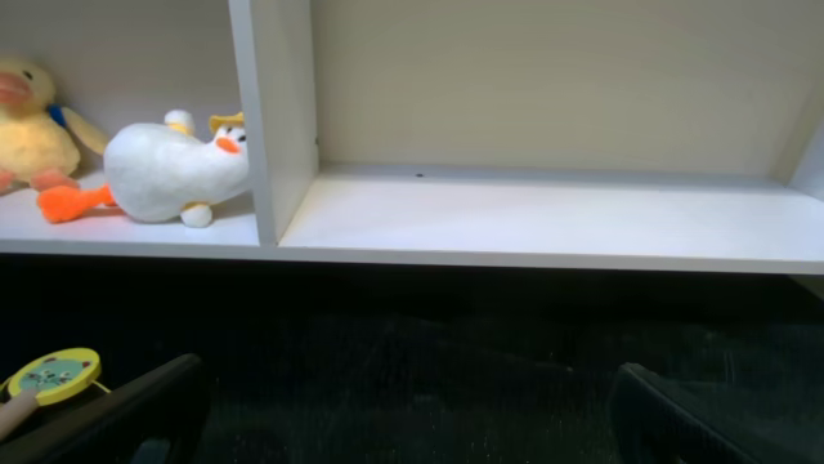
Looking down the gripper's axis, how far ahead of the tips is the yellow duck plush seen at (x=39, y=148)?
approximately 291 millimetres
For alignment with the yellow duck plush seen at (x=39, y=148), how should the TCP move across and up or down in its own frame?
341 millimetres to the left; 36 millimetres down
